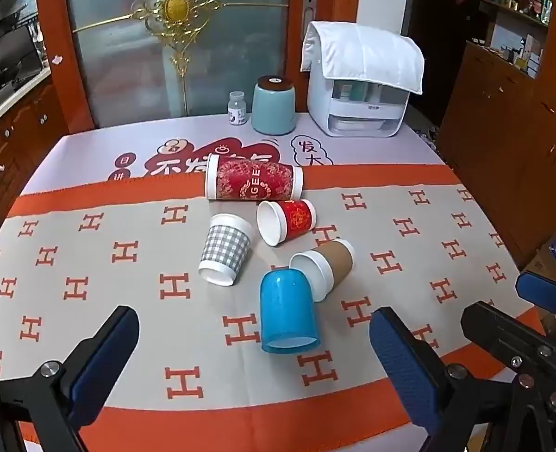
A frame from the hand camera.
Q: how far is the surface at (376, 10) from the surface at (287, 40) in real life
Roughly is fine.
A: About 29 cm, straight-line.
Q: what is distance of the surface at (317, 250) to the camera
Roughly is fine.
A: About 38 cm.
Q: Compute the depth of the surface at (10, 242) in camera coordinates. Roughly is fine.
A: The surface at (10, 242) sits about 40 cm away.
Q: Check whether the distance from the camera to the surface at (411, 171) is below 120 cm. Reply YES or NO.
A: YES
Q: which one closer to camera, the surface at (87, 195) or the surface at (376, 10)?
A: That's the surface at (87, 195).
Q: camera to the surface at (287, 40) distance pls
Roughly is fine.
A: Estimated at 67 cm.
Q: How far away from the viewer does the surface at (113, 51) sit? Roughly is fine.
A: The surface at (113, 51) sits about 58 cm away.
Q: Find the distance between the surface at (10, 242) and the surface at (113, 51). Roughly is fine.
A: My estimate is 57 cm.
